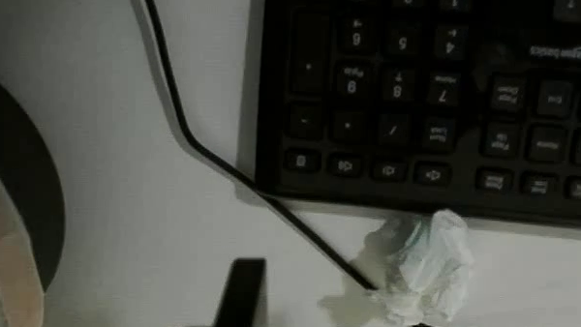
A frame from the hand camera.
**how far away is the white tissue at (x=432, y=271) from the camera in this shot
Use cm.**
29.9 centimeters

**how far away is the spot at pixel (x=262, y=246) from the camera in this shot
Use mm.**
350 millimeters

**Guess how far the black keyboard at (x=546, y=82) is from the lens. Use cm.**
28.8 centimeters

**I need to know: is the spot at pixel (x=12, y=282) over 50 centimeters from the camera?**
nope

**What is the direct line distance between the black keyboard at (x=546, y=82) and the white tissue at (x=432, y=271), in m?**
0.091 meters

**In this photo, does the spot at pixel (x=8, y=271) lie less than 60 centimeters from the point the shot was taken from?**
yep

